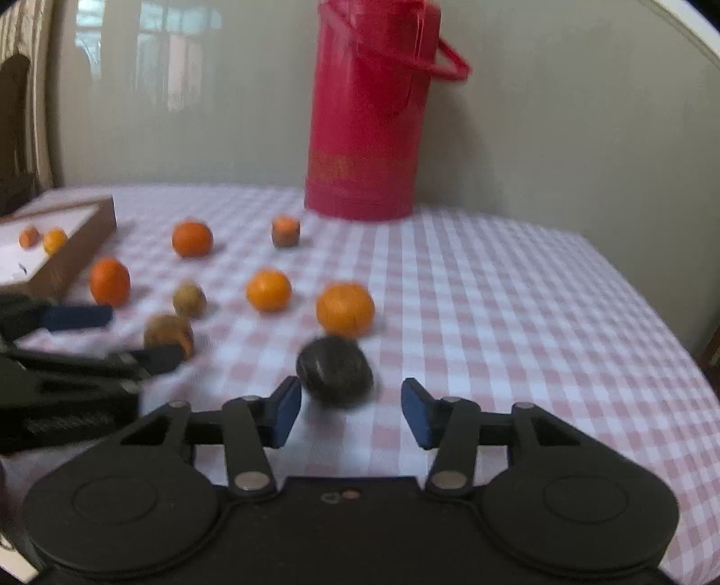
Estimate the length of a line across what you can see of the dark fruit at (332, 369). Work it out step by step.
Physical size ≈ 4.0 cm
Edges: (317, 338), (351, 406)
Size in the image = √((351 - 317)² + (406 - 338)²) = 76 px
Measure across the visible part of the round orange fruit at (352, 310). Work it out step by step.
Physical size ≈ 3.8 cm
Edges: (316, 310), (375, 310)
Size in the image = 375 - 316 = 59 px
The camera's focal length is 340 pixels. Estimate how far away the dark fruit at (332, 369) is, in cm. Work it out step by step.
Depth = focal length × physical size / size in the image = 340 × 4.0 / 76 = 17.9 cm
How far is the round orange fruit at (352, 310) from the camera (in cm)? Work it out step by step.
Depth = focal length × physical size / size in the image = 340 × 3.8 / 59 = 21.9 cm
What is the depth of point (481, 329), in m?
0.251
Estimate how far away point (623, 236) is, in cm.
48.6
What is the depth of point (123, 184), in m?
0.565
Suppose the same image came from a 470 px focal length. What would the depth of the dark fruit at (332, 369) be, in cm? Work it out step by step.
Depth = focal length × physical size / size in the image = 470 × 4.0 / 76 = 24.7 cm
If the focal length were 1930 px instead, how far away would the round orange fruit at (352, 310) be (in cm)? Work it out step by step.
Depth = focal length × physical size / size in the image = 1930 × 3.8 / 59 = 124.3 cm
